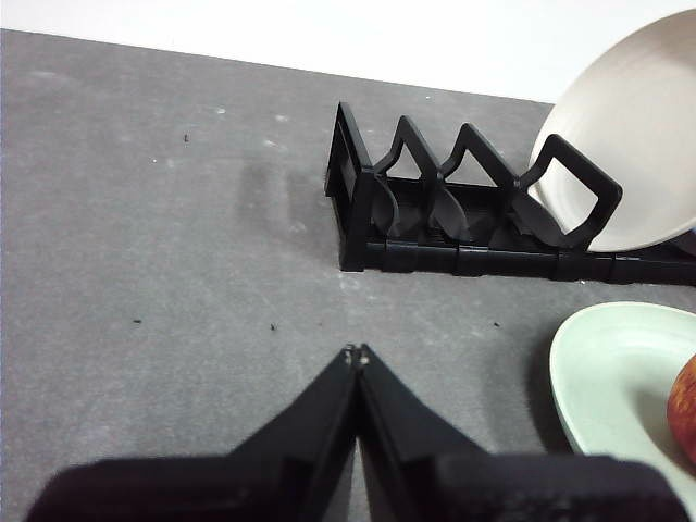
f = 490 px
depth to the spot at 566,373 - 280 mm.
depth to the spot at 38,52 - 565 mm.
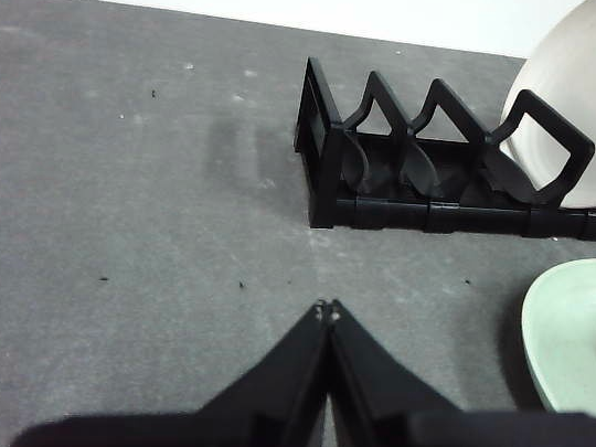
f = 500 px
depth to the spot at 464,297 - 310 mm.
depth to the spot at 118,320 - 258 mm.
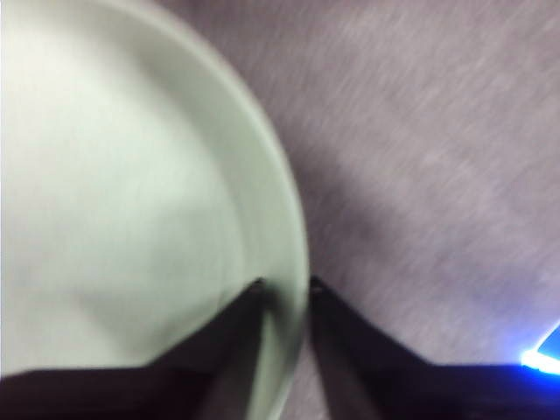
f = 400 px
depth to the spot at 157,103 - 146 mm.
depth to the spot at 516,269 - 151 mm.
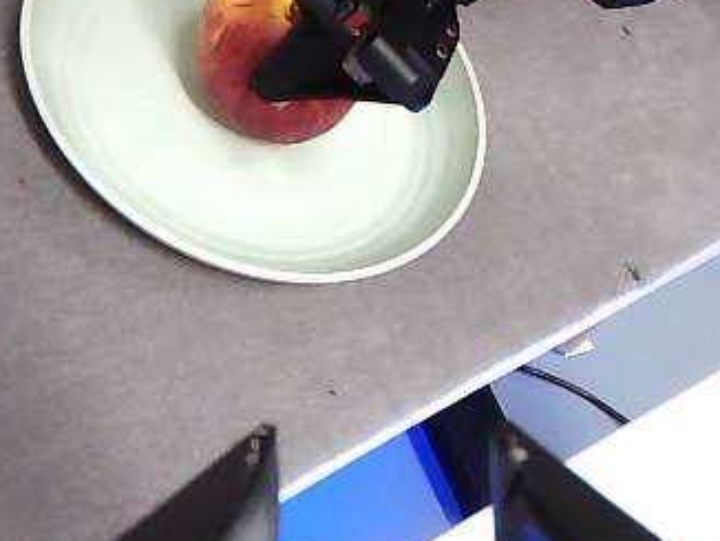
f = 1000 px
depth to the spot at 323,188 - 429 mm.
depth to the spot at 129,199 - 384 mm.
